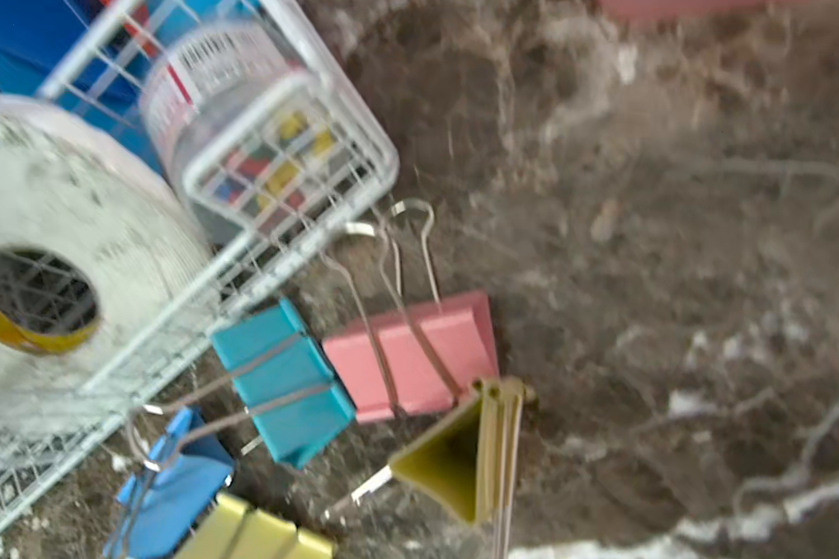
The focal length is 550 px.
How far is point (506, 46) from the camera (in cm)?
19.4
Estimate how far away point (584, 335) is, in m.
0.173
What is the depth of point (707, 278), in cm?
16.1
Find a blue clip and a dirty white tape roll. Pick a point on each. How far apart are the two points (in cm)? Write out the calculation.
Blue clip: pixel (163, 498), depth ~ 20.6 cm
Dirty white tape roll: pixel (25, 182), depth ~ 17.0 cm
Difference in the image plane ~ 10.5 cm
Depth difference = 20.6 - 17.0 = 3.6 cm
Total distance = sqrt(difference in the image plane**2 + depth difference**2) = sqrt(10.5**2 + 3.6**2) = 11.1 cm
